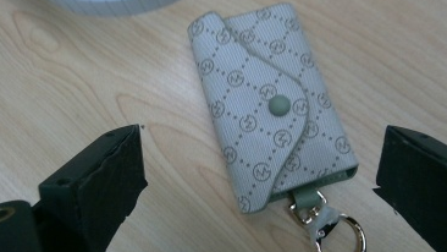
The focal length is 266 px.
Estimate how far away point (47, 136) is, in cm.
15.7
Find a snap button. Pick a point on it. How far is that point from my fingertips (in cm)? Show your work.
Where the fingertips would meet: at (257, 138), depth ≈ 11.2 cm
Snap button: at (280, 105), depth ≈ 12.9 cm
Forward = object depth − fingertip depth = 12.9 − 11.2 = 1.7 cm
Right of the fingertips ≈ 1.2 cm
Down from the fingertips ≈ -1.5 cm
Straight-line distance = √(forward² + right² + down²) = √(1.7² + 1.2² + (-1.5)²) = 2.6 cm
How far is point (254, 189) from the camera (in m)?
0.12
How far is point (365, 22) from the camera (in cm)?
16.8
